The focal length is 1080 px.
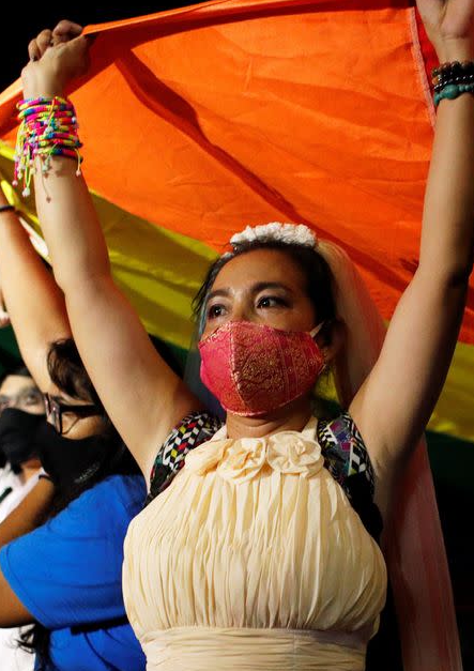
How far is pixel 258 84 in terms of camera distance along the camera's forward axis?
7.89ft

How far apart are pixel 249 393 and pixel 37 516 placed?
0.82 meters

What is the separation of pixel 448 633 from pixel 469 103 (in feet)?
3.33

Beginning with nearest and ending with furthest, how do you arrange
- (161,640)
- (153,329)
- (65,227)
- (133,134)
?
(161,640) → (65,227) → (133,134) → (153,329)

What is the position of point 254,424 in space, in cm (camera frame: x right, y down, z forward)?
(3, 17, 212)

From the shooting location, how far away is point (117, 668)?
238cm

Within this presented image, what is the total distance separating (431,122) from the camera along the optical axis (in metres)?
2.33

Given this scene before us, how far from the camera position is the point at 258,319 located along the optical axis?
7.00 feet

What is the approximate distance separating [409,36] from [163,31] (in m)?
0.54

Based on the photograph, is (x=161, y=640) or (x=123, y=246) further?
(x=123, y=246)

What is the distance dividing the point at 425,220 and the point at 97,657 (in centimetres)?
119

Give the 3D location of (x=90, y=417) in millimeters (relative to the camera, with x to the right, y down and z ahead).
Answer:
(-362, 204, 2666)

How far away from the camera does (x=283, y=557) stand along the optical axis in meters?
1.84

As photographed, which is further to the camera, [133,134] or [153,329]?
[153,329]

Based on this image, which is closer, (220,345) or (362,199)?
(220,345)

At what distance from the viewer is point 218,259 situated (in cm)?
238

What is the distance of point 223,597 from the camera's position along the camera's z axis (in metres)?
1.85

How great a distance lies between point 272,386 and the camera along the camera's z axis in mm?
2063

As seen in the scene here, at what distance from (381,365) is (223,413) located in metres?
0.53

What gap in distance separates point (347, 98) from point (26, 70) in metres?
0.72

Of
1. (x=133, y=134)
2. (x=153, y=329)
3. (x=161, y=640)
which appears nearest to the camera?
(x=161, y=640)

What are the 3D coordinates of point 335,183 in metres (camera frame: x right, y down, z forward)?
(0.24, -0.36, 2.60)

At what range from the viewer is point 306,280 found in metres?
2.21
